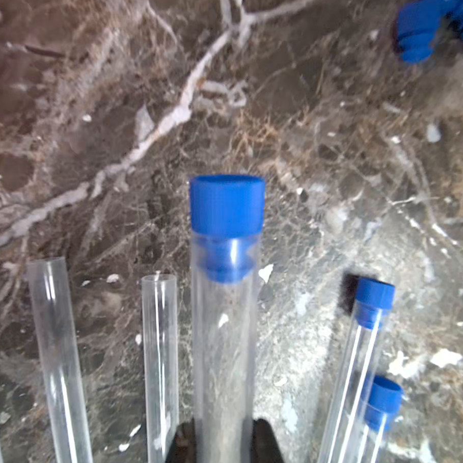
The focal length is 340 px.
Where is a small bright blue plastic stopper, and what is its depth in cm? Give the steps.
Location: (375, 293)
Edge pixels: (367, 329), (378, 281)
Size in pixels = sqrt((378 - 367)^2 + (329 - 281)^2) = 49 px
True size ≈ 2.0 cm
Depth = focal length * true size / size in pixels = 340 * 2.0 / 49 = 13.9 cm
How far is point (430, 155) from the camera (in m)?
0.16
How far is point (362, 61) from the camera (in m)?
0.15
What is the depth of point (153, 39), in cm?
14.7
